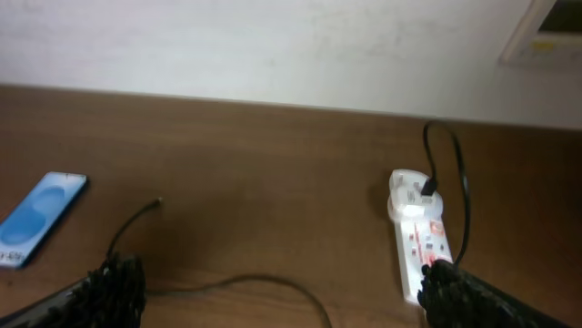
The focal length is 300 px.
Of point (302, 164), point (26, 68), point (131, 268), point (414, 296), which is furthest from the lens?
point (26, 68)

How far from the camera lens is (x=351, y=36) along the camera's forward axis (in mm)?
533

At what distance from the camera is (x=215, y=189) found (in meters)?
0.49

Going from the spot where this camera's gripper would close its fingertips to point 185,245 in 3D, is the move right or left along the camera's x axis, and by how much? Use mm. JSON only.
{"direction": "left", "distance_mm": 146}

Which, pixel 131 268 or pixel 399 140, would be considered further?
pixel 399 140

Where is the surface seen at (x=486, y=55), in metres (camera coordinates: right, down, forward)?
(0.361, -0.196, 0.531)

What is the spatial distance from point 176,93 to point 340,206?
1.444 feet

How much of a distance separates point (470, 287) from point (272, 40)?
0.55 m

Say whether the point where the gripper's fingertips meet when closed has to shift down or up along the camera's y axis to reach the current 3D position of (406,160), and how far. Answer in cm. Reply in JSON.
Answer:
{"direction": "up", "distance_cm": 3.9}

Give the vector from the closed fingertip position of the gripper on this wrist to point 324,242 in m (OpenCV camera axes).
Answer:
(0.052, 0.080, 0.331)

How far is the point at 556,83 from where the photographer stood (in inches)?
21.88

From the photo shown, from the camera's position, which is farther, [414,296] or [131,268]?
[414,296]

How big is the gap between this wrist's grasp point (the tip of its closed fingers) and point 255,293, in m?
0.31

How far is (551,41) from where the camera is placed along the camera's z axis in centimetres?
49.1

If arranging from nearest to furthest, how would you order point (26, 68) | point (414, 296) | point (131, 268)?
point (131, 268), point (414, 296), point (26, 68)

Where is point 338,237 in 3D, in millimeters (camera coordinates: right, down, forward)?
(74, 109, 433)

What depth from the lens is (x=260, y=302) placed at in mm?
367

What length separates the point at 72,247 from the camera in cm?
41.1

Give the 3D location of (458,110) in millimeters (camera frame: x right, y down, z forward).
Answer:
(361, -111, 621)

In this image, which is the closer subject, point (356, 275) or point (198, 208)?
point (356, 275)

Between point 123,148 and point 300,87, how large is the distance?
1.198 feet

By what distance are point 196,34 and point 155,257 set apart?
1.321 ft

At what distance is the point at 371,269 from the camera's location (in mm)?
401

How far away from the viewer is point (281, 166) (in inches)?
20.73

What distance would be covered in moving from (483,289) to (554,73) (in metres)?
0.68

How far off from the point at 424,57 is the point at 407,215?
0.32 metres

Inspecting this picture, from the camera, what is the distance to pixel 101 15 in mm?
546
